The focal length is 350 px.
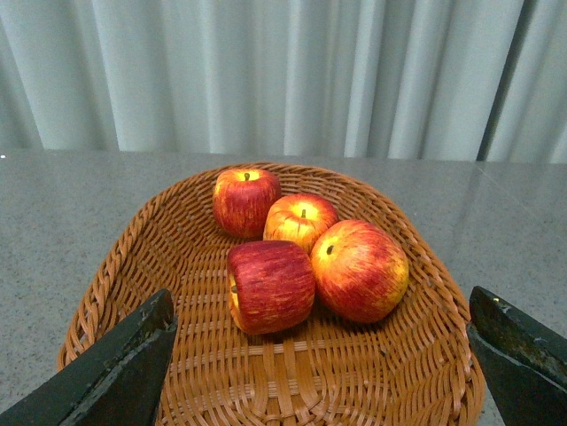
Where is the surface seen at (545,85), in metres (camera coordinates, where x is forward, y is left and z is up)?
(0.579, -0.433, 0.219)

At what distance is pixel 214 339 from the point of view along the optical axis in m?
0.258

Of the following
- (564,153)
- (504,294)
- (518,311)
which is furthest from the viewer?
(564,153)

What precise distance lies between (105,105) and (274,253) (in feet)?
1.752

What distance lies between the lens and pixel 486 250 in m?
0.387

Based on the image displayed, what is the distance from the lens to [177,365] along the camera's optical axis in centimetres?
23.6

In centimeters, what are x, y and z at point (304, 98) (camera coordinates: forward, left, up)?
(59.7, -3.6, 20.1)

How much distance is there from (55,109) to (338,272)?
60.0 cm

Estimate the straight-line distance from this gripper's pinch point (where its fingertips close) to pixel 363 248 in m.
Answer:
0.144

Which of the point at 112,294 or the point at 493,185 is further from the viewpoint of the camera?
the point at 493,185

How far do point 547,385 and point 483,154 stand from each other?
2.211 ft

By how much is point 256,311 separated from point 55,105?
578mm

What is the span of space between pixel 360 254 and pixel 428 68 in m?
0.463

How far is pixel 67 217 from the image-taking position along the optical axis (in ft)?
1.404

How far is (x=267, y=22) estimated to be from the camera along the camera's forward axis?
0.553 m

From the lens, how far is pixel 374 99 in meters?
0.609

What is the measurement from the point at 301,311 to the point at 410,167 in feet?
1.472

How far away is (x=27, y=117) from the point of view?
62.2cm

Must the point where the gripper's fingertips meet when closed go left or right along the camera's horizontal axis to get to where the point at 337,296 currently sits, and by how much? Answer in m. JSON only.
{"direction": "right", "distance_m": 0.028}

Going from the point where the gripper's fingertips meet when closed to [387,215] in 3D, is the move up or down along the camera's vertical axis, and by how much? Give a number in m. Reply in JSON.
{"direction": "up", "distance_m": 0.024}

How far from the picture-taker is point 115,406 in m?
0.073

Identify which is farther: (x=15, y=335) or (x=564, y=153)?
(x=564, y=153)

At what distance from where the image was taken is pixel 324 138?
65.1 cm

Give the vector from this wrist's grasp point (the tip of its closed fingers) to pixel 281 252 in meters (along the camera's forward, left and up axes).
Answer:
(0.145, 0.010, -0.002)

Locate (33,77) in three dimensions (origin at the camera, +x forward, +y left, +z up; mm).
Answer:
(565, 404, 226)

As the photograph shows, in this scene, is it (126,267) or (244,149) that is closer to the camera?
(126,267)

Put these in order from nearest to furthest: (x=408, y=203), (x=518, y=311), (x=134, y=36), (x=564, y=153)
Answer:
(x=518, y=311)
(x=408, y=203)
(x=134, y=36)
(x=564, y=153)
